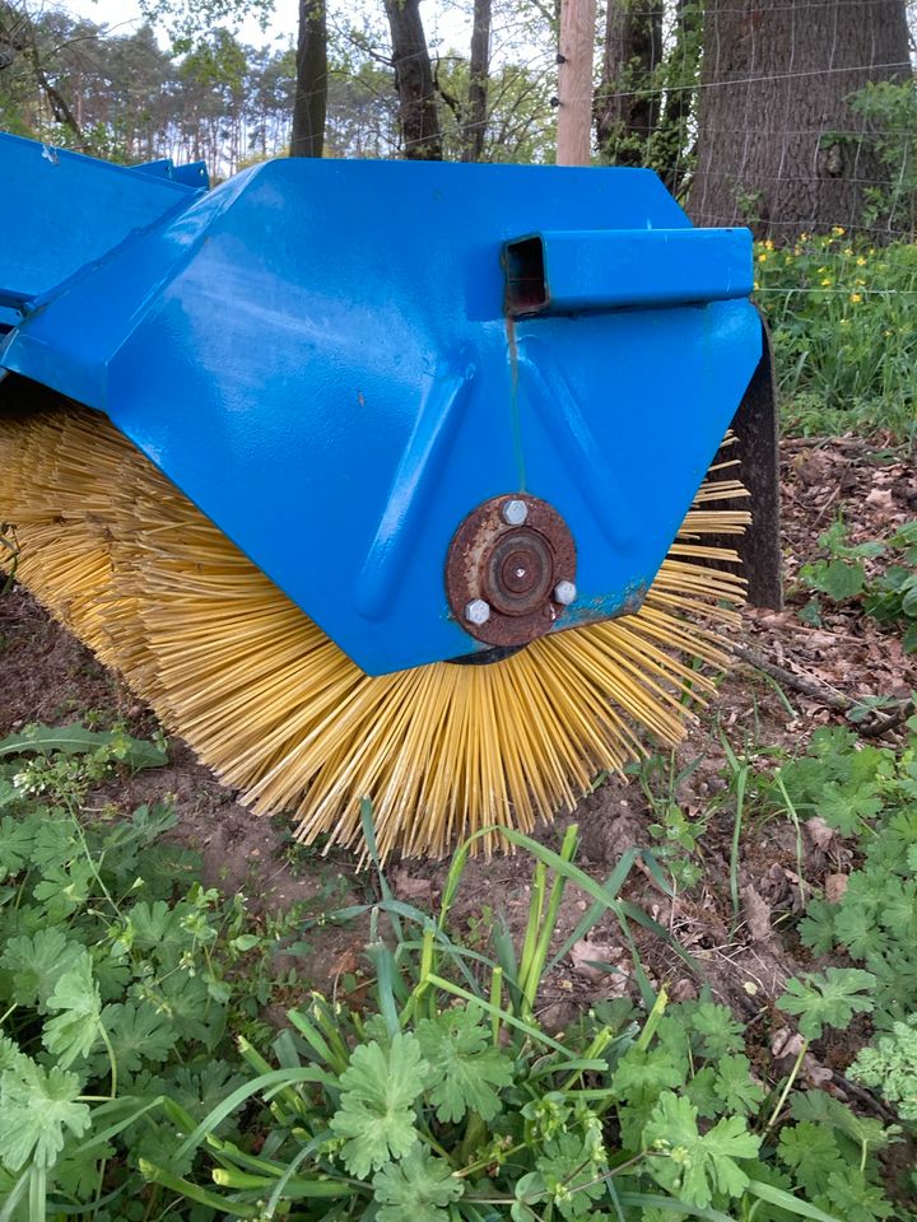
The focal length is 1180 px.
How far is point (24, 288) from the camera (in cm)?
94.5
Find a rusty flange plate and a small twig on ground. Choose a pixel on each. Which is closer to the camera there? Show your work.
Rusty flange plate: at (510, 569), depth ≈ 78.5 cm
Small twig on ground: at (795, 680), depth ≈ 115.9 cm
Comparison: 78.5 < 115.9
Closer: rusty flange plate
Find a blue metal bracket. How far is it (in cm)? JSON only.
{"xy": [625, 270], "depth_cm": 77.7}
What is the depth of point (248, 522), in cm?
75.1
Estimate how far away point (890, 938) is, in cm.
80.3
